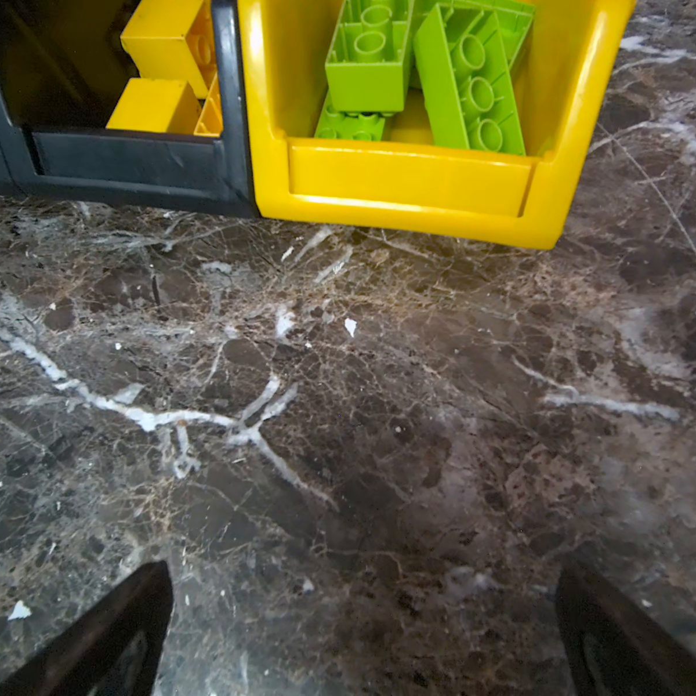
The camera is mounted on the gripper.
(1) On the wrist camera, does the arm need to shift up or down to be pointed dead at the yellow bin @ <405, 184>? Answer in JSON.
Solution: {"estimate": "up"}
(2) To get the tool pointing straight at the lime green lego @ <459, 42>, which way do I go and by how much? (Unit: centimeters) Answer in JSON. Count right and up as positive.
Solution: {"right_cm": 4.3, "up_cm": 12.5}
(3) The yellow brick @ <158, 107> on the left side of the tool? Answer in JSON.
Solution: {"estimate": true}
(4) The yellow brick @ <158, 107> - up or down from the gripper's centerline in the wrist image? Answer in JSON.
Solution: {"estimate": "up"}
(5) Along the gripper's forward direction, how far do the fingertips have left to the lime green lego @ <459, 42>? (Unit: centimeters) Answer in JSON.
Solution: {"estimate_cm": 13.6}
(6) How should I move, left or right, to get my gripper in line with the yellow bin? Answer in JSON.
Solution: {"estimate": "right"}
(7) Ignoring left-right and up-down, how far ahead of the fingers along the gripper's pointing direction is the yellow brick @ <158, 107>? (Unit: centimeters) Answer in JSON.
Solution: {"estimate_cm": 15.3}
